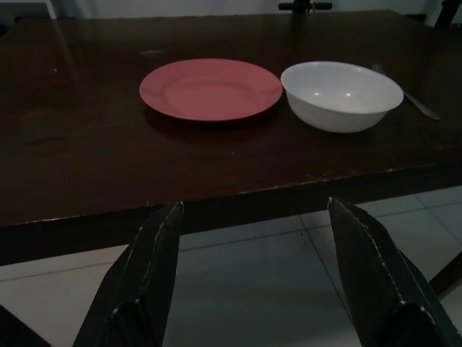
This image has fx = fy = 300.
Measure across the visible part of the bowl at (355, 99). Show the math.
Physical size ≈ 13.0 cm
Edge pixels: (286, 91), (398, 104)
Size in the image = √((398 - 286)² + (104 - 91)²) = 113 px
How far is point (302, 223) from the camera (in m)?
1.141
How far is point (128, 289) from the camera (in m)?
0.067
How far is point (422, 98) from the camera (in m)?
0.435
